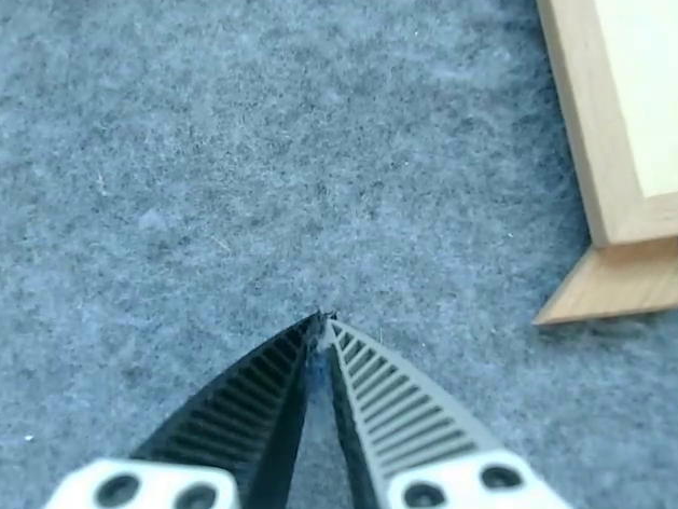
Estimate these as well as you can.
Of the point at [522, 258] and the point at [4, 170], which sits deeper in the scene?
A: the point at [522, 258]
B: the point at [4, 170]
B
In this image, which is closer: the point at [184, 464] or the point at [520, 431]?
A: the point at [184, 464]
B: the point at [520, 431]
A
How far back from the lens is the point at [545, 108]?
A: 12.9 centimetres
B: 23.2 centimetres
A
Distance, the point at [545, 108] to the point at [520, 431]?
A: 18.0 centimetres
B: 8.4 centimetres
B
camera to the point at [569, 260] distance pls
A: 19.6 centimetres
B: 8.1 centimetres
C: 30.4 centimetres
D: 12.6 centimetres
D
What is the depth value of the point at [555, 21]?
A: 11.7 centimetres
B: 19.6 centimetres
A
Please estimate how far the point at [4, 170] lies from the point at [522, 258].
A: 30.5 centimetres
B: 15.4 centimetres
B
